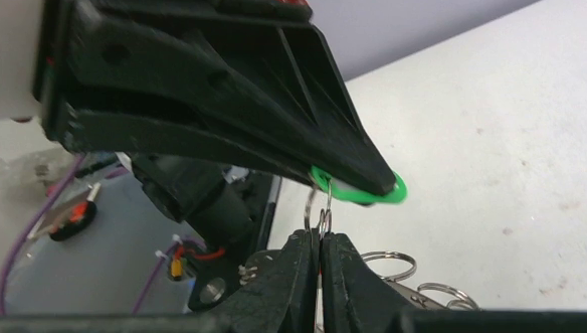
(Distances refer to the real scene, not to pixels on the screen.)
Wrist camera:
pixel <372, 265> distance from pixel <464, 14>:
413 mm
larger camera distance pixel <467, 55> or pixel <176, 84>:
pixel <467, 55>
camera-to-pixel <529, 58> distance:
478 mm
closer to viewer pixel <362, 149> vs pixel <464, 14>:
pixel <362, 149>
pixel <156, 278> or pixel <372, 265> in front:
pixel <372, 265>
distance pixel <467, 55> to pixel <529, 58>:
85 mm
